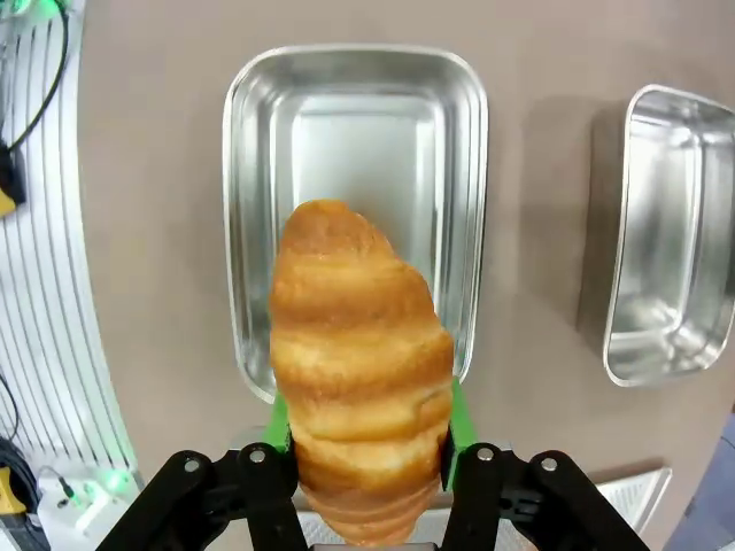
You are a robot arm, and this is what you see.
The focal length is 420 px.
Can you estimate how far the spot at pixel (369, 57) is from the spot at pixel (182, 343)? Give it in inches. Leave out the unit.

8.8

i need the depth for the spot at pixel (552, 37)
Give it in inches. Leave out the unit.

8.7

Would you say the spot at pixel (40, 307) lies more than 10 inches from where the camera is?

yes

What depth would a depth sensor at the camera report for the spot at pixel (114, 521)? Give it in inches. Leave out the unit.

17.4

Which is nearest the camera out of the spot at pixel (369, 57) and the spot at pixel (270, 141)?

spot at pixel (369, 57)

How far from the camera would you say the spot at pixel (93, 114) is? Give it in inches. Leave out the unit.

9.1

